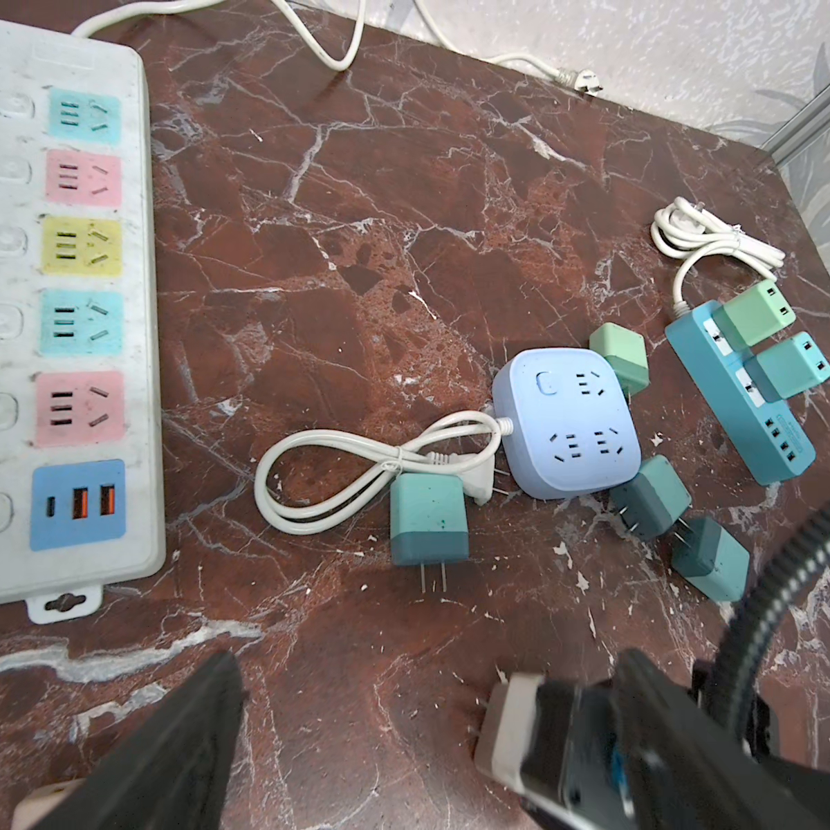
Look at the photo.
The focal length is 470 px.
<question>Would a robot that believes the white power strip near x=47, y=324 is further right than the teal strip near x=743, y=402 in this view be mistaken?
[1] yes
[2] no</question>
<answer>1</answer>
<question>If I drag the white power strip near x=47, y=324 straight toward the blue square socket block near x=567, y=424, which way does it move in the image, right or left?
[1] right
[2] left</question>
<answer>1</answer>
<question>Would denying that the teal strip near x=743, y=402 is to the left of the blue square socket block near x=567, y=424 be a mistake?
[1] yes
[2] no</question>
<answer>2</answer>
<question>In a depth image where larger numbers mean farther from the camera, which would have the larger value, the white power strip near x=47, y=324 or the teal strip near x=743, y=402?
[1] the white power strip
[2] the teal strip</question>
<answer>2</answer>
